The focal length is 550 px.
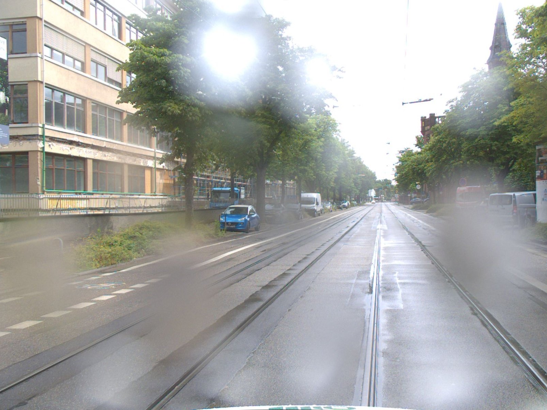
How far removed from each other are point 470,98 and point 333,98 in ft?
43.0

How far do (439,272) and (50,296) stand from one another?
761 centimetres

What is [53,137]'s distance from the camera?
1429 inches

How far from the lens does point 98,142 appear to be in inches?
1655

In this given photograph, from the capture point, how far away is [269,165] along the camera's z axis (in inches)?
1782

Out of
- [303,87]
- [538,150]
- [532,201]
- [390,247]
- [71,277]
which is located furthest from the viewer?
[303,87]

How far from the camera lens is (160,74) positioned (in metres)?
21.1

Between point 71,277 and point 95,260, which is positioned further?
point 95,260

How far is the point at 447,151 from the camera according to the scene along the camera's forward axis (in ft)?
223

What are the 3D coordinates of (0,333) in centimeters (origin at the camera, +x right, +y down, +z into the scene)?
(-334, 150, 683)

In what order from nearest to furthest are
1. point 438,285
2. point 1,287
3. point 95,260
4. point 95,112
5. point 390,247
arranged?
1. point 438,285
2. point 1,287
3. point 95,260
4. point 390,247
5. point 95,112

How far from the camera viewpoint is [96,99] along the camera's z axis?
137 ft

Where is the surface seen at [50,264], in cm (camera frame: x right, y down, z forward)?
(-557, 142, 1389)

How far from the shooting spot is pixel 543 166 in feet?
84.9

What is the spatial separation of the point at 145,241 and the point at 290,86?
1842 centimetres

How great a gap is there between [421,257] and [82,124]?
3226 centimetres

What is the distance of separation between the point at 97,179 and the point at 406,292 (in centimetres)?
3693

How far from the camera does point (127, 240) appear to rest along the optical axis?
59.2ft

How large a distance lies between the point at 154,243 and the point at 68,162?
26.3 meters

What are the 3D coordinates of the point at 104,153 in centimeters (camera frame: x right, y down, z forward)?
(-1315, -381, 4315)

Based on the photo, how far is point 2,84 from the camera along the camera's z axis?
18768mm

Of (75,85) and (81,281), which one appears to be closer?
(81,281)

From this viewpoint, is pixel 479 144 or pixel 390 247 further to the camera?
pixel 479 144
